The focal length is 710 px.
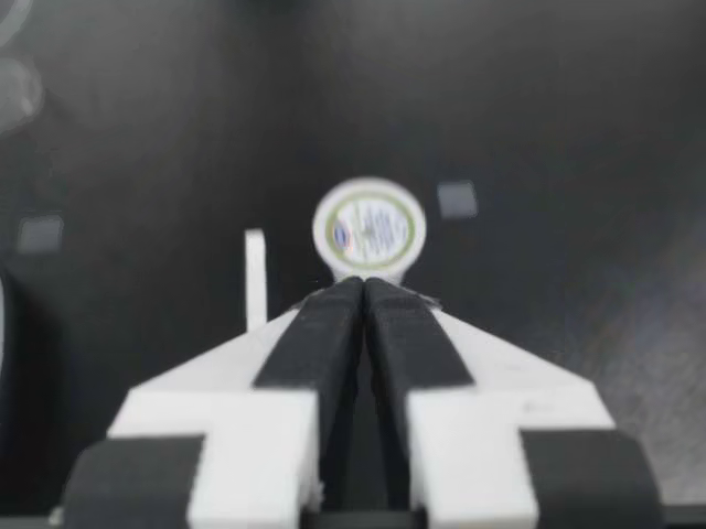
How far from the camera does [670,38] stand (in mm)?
442

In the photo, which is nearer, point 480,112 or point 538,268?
point 538,268

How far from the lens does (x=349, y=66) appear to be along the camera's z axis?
0.43 metres

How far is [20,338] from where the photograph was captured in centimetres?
33.7

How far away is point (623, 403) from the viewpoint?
0.32 m

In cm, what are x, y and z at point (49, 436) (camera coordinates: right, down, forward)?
(-14.6, 7.9, 31.5)

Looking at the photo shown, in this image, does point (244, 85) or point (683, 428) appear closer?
point (683, 428)

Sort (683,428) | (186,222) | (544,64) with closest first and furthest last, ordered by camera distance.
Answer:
(683,428)
(186,222)
(544,64)

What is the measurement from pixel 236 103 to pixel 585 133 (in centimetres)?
20.3

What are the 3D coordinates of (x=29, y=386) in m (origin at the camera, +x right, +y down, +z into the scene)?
(-0.160, 0.058, 0.326)

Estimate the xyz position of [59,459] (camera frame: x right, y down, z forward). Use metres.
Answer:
(-0.140, 0.088, 0.311)

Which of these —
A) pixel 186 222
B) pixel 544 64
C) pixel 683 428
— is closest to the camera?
pixel 683 428

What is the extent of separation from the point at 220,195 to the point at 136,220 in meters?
0.04

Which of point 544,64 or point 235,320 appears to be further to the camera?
point 544,64

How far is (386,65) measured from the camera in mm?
429

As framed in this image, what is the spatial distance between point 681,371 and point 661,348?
1.4 cm

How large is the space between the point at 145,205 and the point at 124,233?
0.76 inches

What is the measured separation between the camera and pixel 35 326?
340 mm

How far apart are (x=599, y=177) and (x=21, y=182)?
31.6 cm

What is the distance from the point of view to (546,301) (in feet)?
1.14

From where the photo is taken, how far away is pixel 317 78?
423 millimetres

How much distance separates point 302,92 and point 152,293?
0.15 m

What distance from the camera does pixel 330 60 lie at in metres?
0.43
